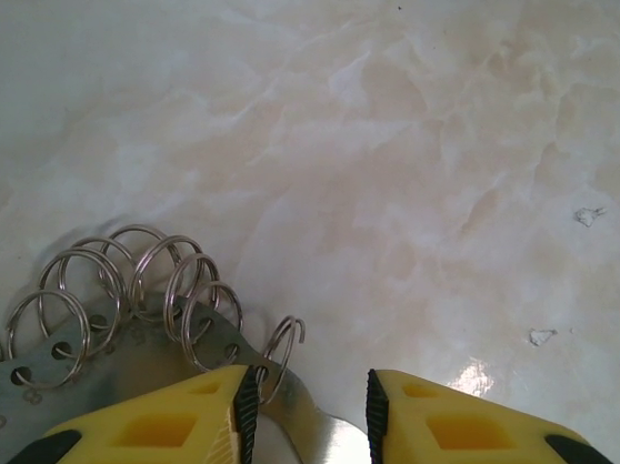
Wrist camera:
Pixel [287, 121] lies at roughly 0.136 m from the camera.
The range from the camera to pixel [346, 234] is 0.134 m.
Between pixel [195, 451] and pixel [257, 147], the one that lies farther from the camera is pixel [257, 147].
